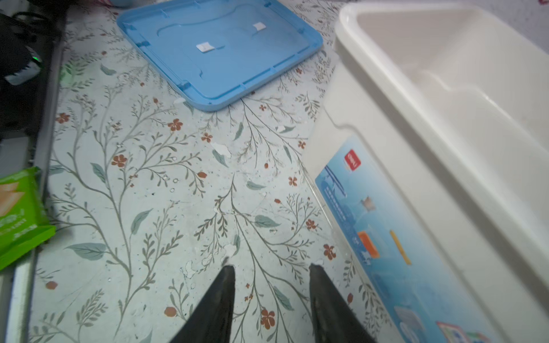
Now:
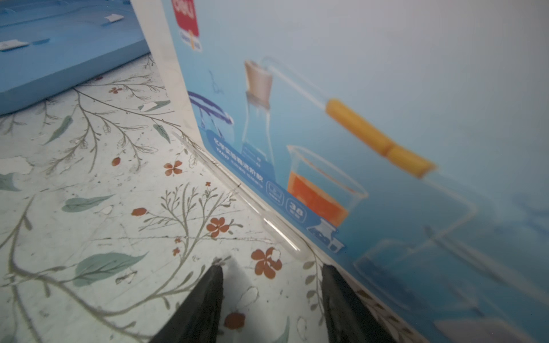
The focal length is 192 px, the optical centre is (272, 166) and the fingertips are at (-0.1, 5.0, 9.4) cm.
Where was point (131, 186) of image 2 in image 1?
[274, 184]
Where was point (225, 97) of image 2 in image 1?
[349, 189]
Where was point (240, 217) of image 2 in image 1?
[321, 224]
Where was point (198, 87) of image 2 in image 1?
[334, 174]
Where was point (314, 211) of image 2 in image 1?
[365, 246]
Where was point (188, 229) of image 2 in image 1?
[298, 219]
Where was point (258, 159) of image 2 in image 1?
[349, 214]
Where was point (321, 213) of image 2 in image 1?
[368, 249]
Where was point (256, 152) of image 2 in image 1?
[350, 212]
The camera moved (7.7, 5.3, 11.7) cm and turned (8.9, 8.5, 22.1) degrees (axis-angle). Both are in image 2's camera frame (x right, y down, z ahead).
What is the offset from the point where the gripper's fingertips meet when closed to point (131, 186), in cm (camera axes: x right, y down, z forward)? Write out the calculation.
In image 1: (274, 184)
Lens distortion: small
Without the rotation = (274, 184) rotated by (-8.9, -8.5, -22.1) degrees = (258, 218)
Disparity in x = 258 - 131 = 127 px
Pixels from centre = 258 - 272 = -14 px
Depth = (focal length * move right - pixels from centre * move ahead) / disparity = (192 * 7.7 - (-14) * 11.7) / 127 = (1478.4 - (-163.8)) / 127 = 1642.2 / 127 = 12.9 cm
Right of the camera = (x - centre x) * depth / focal length = (131 - 272) * 12.9 / 192 = -9.5 cm
Down from the camera = (y - centre y) * depth / focal length = (186 - 166) * 12.9 / 192 = 1.3 cm
From the fingertips = (right, down, depth) - fingertips = (-9.5, 1.3, 12.9) - (-0.1, 5.0, 9.4) = (-9.4, -3.7, 3.5) cm
Between the fingers? no
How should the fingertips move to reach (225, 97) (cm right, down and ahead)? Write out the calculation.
In image 1: (349, 189)
Lens distortion: small
Without the rotation = (349, 189) rotated by (-8.9, -8.5, -22.1) degrees = (328, 193)
Disparity in x = 328 - 225 = 103 px
Pixels from centre = 328 - 272 = 56 px
Depth = (focal length * move right - pixels from centre * move ahead) / disparity = (192 * 7.7 - 56 * 11.7) / 103 = (1478.4 - 655.2) / 103 = 823.2 / 103 = 8.0 cm
Right of the camera ~ -2.0 cm
Down from the camera ~ -2.7 cm
From the fingertips = (right, down, depth) - fingertips = (-2.0, -2.7, 8.0) - (-0.1, 5.0, 9.4) = (-1.9, -7.7, -1.4) cm
Between the fingers? no
